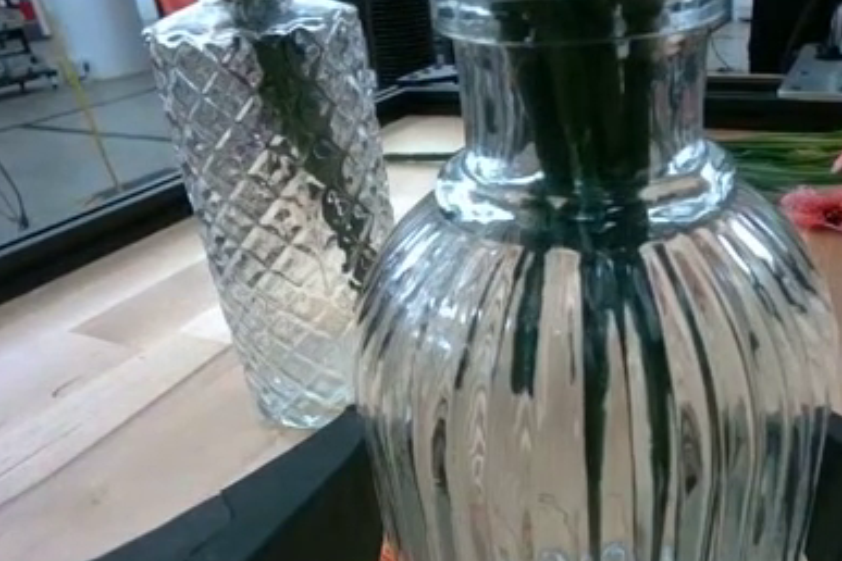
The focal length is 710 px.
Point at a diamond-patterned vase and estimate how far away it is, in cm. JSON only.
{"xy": [262, 66], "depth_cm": 16.8}
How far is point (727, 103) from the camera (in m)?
0.466
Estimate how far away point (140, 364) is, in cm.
25.2
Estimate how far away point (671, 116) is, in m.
0.073
